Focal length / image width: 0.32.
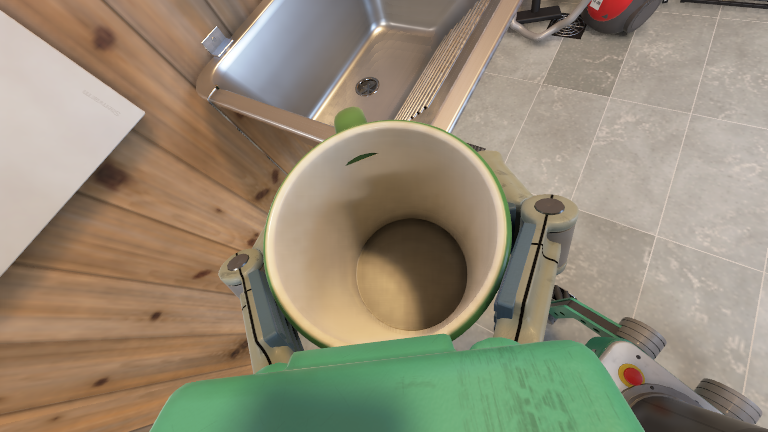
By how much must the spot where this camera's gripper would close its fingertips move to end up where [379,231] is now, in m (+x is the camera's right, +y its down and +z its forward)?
(-0.005, 0.018, 0.053)

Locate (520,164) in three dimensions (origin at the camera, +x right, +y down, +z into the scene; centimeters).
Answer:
(62.0, -23.4, 123.4)

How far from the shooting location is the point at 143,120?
443 millimetres

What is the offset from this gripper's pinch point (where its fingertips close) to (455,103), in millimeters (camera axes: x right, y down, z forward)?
(88, -132, 212)

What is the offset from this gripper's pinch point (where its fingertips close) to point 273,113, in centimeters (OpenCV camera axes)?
(-16.5, -14.4, 27.5)

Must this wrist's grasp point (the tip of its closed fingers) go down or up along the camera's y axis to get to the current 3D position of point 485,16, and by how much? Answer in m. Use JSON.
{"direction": "up", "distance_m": 0.302}

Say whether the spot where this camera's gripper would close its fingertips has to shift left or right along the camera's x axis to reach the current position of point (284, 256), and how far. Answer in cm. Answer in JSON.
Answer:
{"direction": "left", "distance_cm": 3.7}

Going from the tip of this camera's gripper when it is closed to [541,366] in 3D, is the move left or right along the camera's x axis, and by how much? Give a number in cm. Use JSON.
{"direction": "right", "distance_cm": 2.0}

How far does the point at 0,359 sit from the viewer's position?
0.406m

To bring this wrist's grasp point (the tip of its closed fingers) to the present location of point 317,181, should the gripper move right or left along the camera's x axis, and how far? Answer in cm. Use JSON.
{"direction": "left", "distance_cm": 2.9}

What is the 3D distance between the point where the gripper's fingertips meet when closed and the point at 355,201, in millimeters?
20

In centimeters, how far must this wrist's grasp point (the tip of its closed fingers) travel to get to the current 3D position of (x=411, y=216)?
5.1

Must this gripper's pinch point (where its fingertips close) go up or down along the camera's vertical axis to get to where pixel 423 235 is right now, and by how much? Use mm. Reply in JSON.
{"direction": "down", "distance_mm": 20}

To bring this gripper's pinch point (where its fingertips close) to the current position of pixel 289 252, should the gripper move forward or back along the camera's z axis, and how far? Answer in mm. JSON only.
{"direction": "back", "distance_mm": 27}

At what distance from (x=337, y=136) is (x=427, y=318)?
111 mm

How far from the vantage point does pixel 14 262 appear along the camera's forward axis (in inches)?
14.97

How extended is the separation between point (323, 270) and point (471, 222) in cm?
7.0

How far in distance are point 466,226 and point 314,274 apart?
0.073m

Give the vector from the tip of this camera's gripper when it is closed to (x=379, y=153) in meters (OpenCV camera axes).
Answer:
(-0.003, -0.018, -0.014)

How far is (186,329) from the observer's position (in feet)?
2.224
